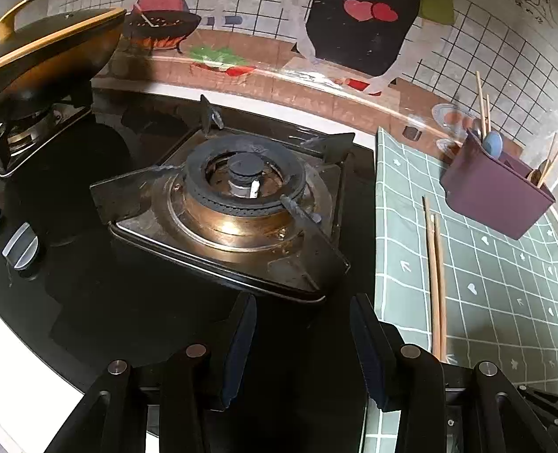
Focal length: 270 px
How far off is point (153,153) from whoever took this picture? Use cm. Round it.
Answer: 30 centimeters
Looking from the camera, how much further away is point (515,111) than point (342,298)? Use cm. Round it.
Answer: 11 centimeters
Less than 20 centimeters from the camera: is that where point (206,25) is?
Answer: no
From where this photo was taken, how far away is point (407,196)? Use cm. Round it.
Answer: 33 centimeters
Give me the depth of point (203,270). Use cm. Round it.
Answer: 20 centimeters
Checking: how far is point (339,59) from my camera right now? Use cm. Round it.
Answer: 38 centimeters
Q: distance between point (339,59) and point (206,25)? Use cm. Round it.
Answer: 25 centimeters
